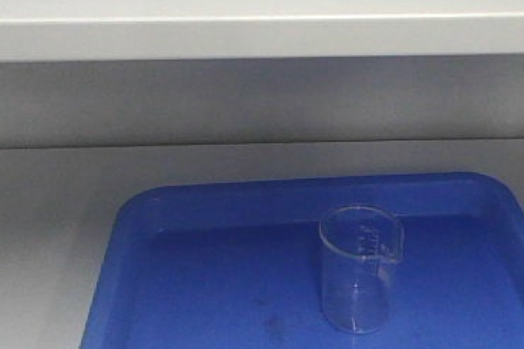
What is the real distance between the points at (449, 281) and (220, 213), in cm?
19.8
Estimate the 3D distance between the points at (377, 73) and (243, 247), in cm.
23.4
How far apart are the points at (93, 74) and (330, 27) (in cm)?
46.7
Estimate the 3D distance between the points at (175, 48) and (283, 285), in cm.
29.8
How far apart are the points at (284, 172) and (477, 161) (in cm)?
19.2
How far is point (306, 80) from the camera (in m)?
0.72
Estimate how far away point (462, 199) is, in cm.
61.3
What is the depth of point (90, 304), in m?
0.53
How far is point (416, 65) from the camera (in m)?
0.71
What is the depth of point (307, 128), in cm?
74.2
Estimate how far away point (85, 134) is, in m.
0.73
